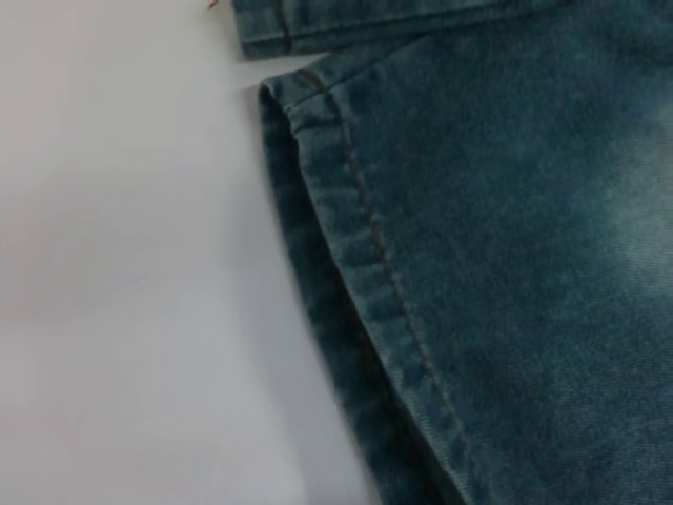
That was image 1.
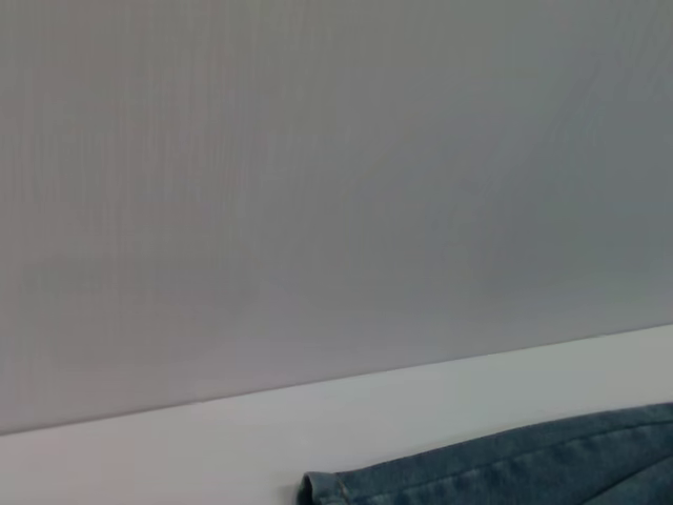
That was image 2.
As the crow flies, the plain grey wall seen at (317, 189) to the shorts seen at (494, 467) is 160 millimetres.
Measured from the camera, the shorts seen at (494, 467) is 312 millimetres away.
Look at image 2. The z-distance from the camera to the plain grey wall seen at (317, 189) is 282 millimetres.
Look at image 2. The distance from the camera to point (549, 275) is 380 millimetres.
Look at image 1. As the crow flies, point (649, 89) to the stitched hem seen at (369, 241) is 105 millimetres.
